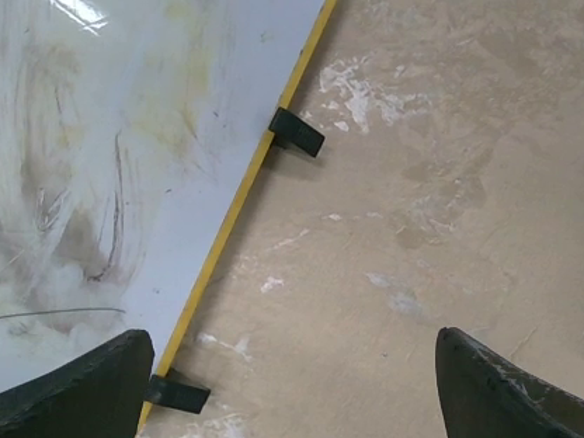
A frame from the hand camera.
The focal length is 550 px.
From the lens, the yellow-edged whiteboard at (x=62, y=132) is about 24.4 cm away.
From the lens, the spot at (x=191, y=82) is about 26.9 cm away.
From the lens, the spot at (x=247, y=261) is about 30.8 cm away.
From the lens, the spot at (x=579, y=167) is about 30.5 cm away.
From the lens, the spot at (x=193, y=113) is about 27.1 cm away.
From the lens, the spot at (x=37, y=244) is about 24.3 cm away.
